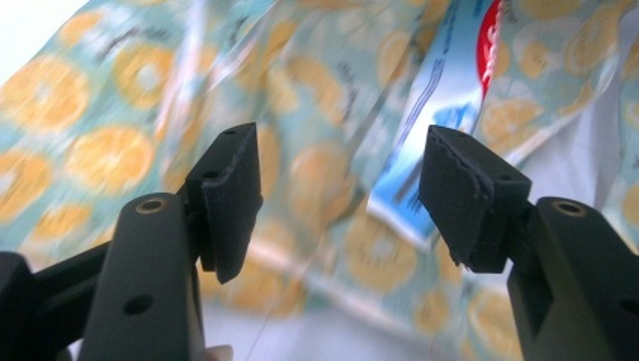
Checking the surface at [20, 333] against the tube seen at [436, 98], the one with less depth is the surface at [20, 333].
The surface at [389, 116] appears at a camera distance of 22.4 cm.
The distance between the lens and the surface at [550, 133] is 21.4 cm.
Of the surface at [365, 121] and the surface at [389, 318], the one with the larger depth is the surface at [365, 121].
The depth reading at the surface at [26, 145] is 20.1 cm.
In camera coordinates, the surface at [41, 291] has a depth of 6.5 cm.
